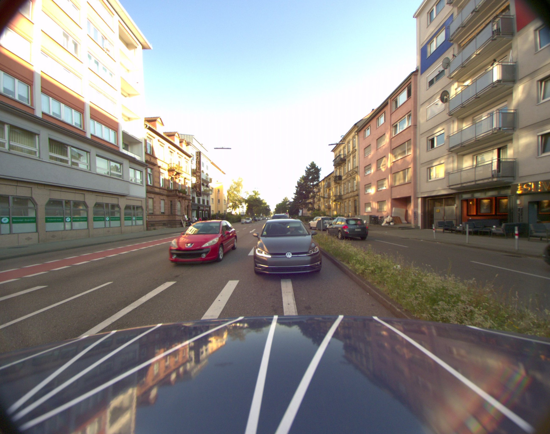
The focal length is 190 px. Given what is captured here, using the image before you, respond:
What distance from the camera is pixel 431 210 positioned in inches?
725

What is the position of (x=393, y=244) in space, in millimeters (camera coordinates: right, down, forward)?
(6938, 1477, 11395)

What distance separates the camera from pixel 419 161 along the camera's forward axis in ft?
62.1

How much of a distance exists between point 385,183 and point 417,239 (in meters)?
14.4

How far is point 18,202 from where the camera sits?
12.1 m

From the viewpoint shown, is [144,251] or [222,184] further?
[222,184]

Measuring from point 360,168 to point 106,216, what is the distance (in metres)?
34.0

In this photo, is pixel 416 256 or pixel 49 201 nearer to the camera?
pixel 416 256

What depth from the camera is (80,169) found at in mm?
15291

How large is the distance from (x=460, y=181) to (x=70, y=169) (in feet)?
93.6

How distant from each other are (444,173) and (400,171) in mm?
5274

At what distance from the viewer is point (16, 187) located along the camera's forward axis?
11587 mm

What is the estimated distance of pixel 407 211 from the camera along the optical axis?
74.9 feet

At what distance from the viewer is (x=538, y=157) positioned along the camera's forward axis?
10356mm

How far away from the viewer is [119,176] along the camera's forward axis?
19.5 meters

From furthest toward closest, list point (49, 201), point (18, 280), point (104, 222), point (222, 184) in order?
1. point (222, 184)
2. point (104, 222)
3. point (49, 201)
4. point (18, 280)

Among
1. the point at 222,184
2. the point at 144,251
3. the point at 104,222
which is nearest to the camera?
the point at 144,251

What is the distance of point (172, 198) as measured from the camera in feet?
93.2

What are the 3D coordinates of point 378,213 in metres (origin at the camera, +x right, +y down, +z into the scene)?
(14.11, -0.83, 26.53)

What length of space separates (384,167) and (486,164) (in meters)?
11.7

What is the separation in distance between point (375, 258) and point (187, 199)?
111 ft

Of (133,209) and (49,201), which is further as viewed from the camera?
(133,209)

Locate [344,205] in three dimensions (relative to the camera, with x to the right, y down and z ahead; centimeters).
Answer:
(1402, -275, 3974)
